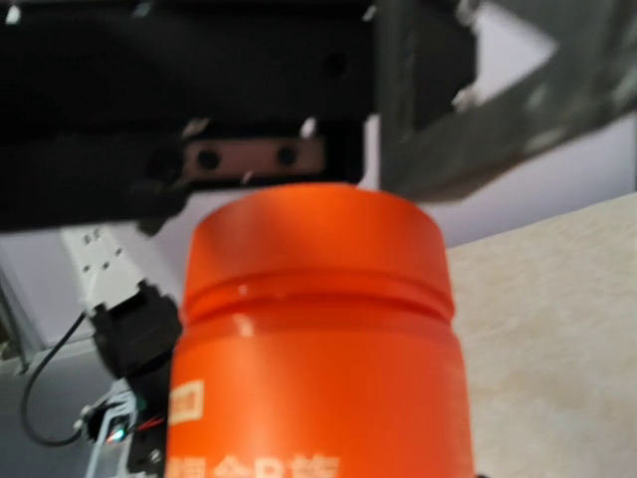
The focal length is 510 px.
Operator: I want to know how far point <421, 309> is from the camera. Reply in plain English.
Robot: Point <421, 309> sits about 2.9 in away.
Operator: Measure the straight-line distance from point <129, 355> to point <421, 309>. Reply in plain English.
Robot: approx 16.9 in
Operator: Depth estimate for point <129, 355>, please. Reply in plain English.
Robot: I'd estimate 17.7 in.
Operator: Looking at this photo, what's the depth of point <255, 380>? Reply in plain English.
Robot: That's 2.5 in.
